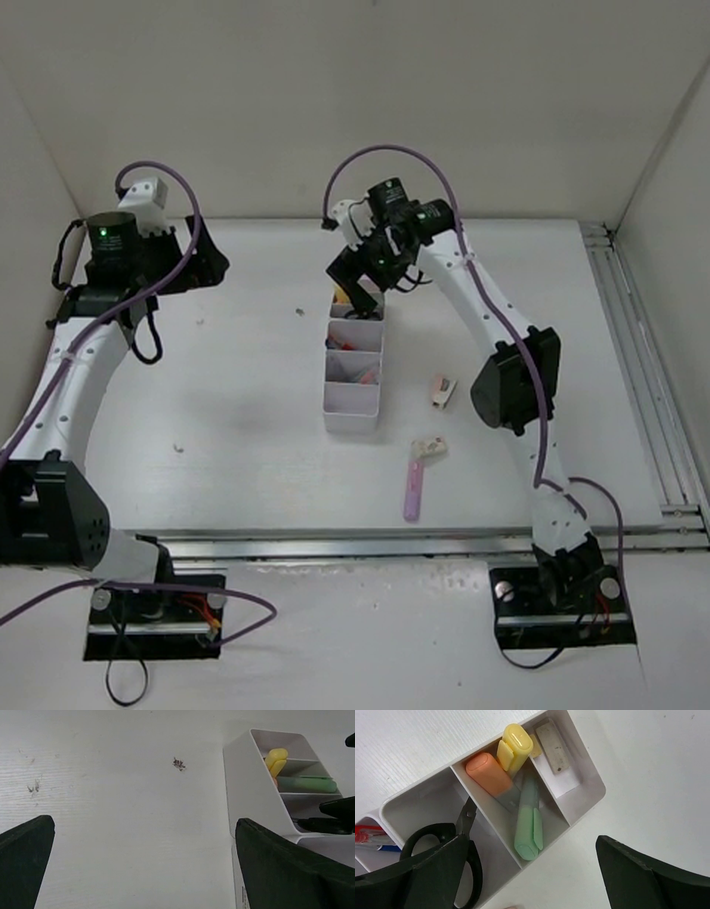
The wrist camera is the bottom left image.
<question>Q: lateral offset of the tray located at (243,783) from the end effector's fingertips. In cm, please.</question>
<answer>Taken left-right from the claw, the tray located at (243,783) is located 12.4 cm right.</answer>
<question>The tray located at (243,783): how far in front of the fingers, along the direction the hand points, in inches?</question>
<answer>Along where the gripper points, the separation between its tips and the tray located at (243,783) is 7.0 in.</answer>
